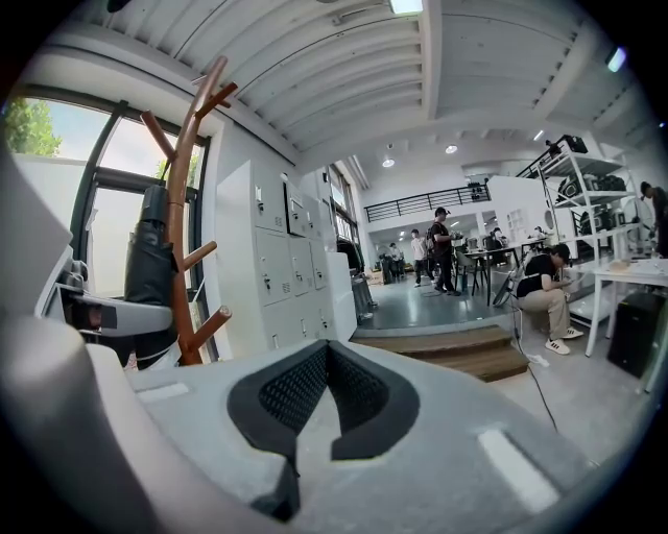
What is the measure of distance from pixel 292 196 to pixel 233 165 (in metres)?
0.668

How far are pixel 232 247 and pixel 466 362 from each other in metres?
2.071

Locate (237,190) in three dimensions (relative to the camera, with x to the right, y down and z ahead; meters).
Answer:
(-0.590, -0.467, 0.851)

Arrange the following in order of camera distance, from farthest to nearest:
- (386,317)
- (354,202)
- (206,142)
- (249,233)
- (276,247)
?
(354,202) > (386,317) > (206,142) > (276,247) > (249,233)

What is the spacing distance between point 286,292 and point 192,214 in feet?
3.440

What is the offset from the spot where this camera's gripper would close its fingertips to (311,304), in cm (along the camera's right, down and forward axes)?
(-15.4, 25.9, 111.8)

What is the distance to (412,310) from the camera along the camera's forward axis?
2.208 meters

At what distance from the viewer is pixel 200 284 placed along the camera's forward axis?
1.019m

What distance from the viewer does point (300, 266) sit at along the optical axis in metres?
1.162

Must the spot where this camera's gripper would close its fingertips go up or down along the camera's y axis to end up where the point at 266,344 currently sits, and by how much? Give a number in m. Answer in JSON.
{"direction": "down", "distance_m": 0.381}

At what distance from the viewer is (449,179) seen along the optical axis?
3.758 m

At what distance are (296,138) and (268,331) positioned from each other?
2.299 meters

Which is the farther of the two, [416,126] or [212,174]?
[416,126]

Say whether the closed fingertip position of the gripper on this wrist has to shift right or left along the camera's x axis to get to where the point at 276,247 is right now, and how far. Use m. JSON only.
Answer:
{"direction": "left", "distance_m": 0.343}

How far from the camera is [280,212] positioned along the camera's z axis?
1038 mm

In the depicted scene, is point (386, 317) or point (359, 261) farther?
point (359, 261)

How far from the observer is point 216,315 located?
15.4cm

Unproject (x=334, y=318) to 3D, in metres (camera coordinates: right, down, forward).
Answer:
(0.027, 0.546, 1.549)

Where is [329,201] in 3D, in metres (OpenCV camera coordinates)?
(-0.055, -1.342, 3.229)

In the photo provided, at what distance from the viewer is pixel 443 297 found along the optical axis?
2481 mm

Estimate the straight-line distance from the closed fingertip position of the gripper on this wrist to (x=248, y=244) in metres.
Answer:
0.837

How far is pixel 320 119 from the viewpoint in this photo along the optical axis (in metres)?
1.523

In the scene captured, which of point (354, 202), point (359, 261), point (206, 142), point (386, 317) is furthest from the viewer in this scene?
point (354, 202)

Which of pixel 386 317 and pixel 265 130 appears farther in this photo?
pixel 386 317

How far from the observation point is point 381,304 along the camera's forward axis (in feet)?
9.305

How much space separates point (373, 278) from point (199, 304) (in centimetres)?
420.5

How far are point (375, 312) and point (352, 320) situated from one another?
2.432 feet
